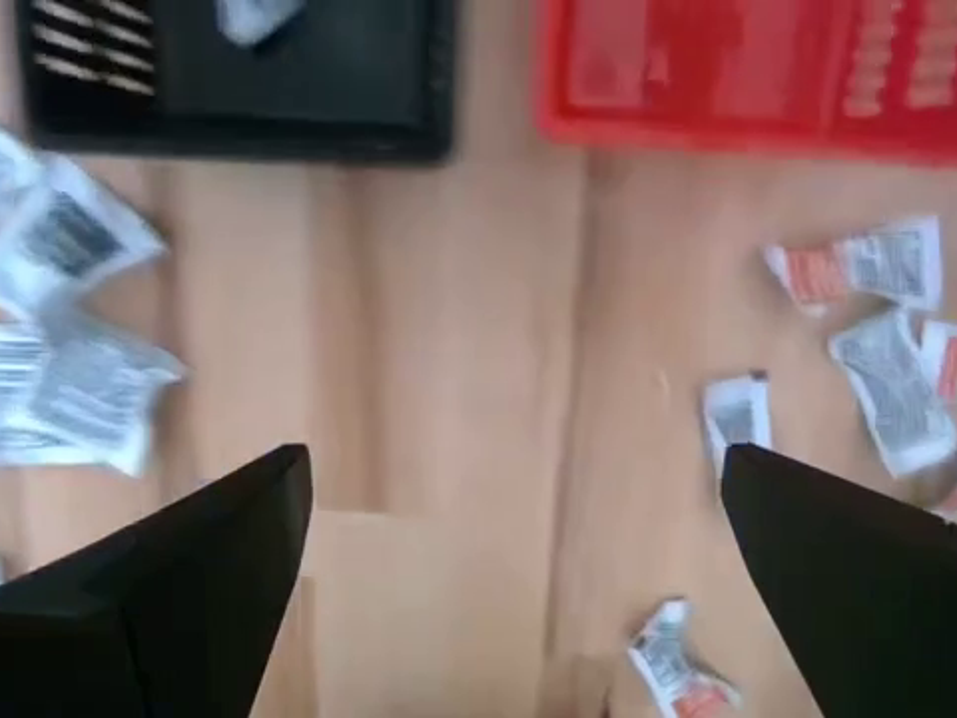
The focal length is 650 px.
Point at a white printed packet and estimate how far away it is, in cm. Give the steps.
Position in the image: (884, 262)
Edges: (776, 276), (941, 262)
Span in the image = √((941 − 776)² + (276 − 262)²) = 166 px
Physical span ≈ 5.8 cm
Depth = focal length × physical span / span in the image = 650 × 5.8 / 166 = 22.7 cm
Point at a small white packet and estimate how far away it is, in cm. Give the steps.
Position in the image: (874, 352)
Edges: (863, 411), (928, 380)
Span in the image = √((928 − 863)² + (411 − 380)²) = 72 px
Physical span ≈ 2.5 cm
Depth = focal length × physical span / span in the image = 650 × 2.5 / 72 = 22.6 cm
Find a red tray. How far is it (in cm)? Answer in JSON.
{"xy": [870, 78], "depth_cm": 19.2}
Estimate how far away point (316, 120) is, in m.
0.21
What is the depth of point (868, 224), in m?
0.22
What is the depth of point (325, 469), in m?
0.24
